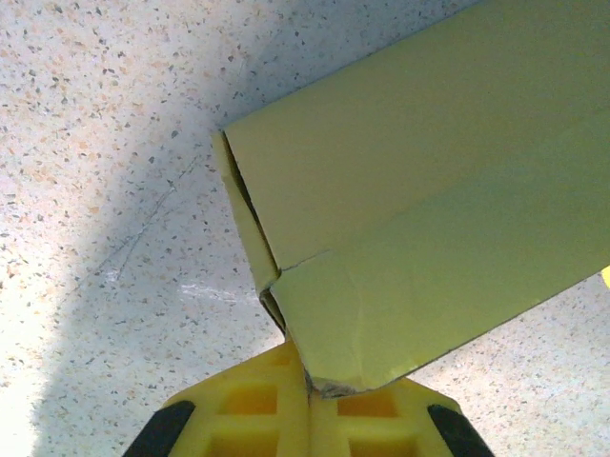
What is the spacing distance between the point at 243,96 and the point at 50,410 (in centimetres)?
23.6

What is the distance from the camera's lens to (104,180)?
19.9cm

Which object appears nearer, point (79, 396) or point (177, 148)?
point (177, 148)

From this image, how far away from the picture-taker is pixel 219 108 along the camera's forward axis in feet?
0.65

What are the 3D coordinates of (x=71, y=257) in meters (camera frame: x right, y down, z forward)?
(-0.133, 0.017, 0.210)

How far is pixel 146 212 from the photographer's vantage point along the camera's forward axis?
0.21 metres

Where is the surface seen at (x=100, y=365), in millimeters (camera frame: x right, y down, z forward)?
(-131, 88, 236)

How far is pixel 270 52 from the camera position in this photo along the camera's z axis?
19.3cm

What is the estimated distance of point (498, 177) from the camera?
92 mm

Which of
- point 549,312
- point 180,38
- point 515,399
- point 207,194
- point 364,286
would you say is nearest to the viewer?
point 364,286

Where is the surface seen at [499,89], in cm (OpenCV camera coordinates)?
(6.4, -4.5, 12.0)

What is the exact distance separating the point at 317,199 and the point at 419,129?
4.2 centimetres

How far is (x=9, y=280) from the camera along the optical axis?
0.21 metres

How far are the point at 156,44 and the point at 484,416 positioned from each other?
14.41 inches

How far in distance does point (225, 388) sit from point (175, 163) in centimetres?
16.0

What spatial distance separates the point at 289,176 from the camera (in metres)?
0.12

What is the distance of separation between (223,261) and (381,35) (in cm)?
15.7

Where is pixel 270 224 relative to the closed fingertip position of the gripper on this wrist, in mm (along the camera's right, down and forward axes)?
(-11, -35, 9)

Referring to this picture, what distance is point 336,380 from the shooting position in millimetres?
70

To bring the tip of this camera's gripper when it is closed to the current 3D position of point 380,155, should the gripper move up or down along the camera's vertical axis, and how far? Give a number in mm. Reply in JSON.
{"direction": "up", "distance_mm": 56}

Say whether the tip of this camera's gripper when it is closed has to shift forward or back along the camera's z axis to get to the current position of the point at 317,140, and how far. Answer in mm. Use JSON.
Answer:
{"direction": "forward", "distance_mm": 45}

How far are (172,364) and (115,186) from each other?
0.401ft

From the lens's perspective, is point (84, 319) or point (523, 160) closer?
point (523, 160)

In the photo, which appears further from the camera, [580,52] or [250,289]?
[250,289]

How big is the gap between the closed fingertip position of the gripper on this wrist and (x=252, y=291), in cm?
14.9

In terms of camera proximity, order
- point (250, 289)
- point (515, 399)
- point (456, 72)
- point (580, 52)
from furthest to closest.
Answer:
point (515, 399)
point (250, 289)
point (456, 72)
point (580, 52)

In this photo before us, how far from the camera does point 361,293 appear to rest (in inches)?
3.18
